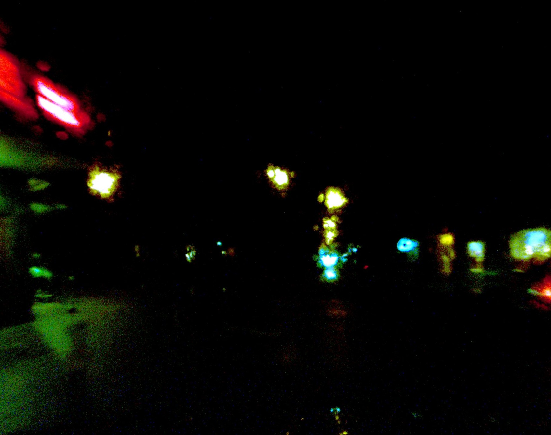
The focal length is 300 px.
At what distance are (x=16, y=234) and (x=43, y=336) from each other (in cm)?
235

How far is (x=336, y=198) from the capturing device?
37.9m

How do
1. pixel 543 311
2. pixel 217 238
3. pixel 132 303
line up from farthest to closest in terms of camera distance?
pixel 217 238, pixel 132 303, pixel 543 311

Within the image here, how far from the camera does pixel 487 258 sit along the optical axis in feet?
60.8

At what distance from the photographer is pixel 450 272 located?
20967 millimetres

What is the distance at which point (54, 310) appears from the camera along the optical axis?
28.6 ft

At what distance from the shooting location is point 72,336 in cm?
629

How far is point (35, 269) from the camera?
718cm

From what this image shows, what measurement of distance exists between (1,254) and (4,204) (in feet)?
3.52

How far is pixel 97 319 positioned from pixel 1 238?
2782 mm

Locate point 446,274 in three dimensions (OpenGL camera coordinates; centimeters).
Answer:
(1445, -481, -2330)

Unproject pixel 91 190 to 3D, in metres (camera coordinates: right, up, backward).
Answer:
(-27.93, 3.67, -49.28)

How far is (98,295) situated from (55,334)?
8.12 metres

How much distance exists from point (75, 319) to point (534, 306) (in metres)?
10.7

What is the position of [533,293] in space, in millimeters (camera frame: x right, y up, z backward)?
(5225, -1542, -5392)

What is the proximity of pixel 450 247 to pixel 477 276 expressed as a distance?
2.88 meters

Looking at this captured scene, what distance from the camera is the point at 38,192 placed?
9.11 metres

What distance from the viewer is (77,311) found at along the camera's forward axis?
9318 millimetres

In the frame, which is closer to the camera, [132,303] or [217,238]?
[132,303]

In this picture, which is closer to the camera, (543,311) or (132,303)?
(543,311)

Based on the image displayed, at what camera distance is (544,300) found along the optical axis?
15.8ft

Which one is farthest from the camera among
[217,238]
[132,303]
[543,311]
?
[217,238]
